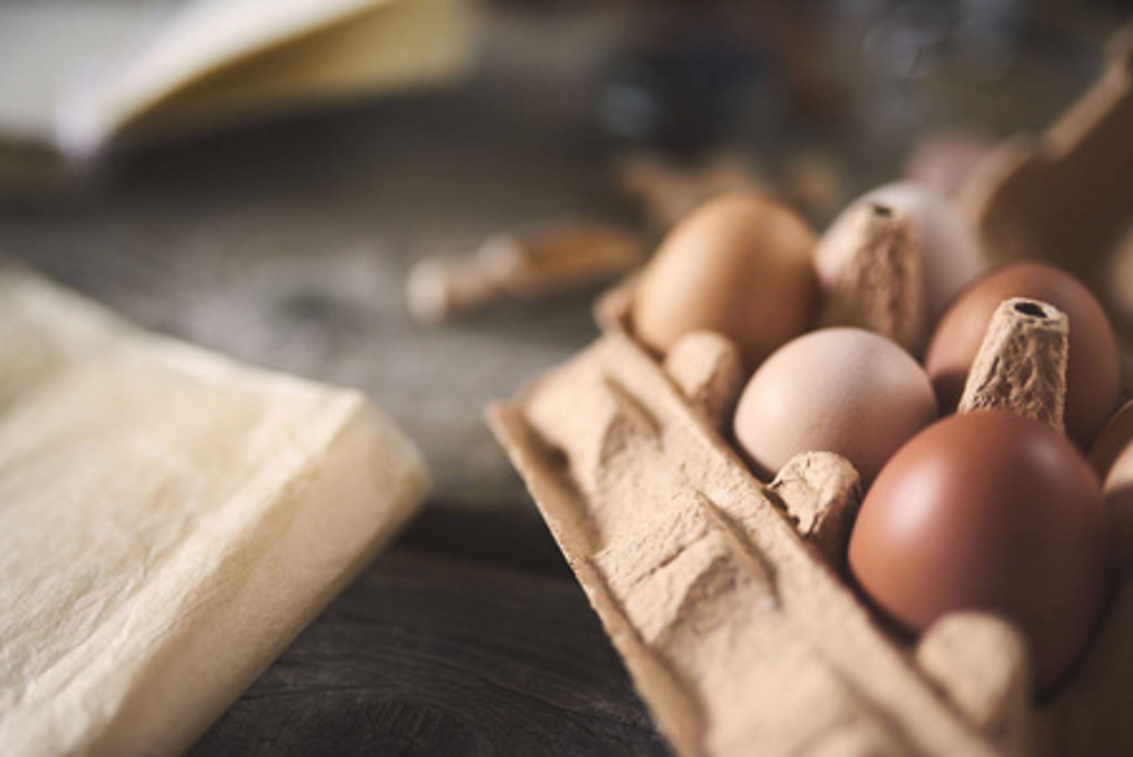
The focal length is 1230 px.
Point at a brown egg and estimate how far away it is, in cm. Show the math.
Pixel: (987, 533)
Edges: (876, 483), (1106, 589)
Apparent size = √((1106 - 876)² + (589 - 483)²) = 253 px
Actual size ≈ 4.5 cm
Distance from the camera = focal length × actual size / apparent size = 1230 × 4.5 / 253 = 21.9 cm
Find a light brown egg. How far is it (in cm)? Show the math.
Pixel: (833, 402)
Edges: (735, 420), (929, 384)
Apparent size = √((929 - 735)² + (420 - 384)²) = 197 px
Actual size ≈ 4.2 cm
Distance from the camera = focal length × actual size / apparent size = 1230 × 4.2 / 197 = 26.2 cm
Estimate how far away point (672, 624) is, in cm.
23.2
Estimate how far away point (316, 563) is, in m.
0.277
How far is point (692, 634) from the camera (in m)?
0.231
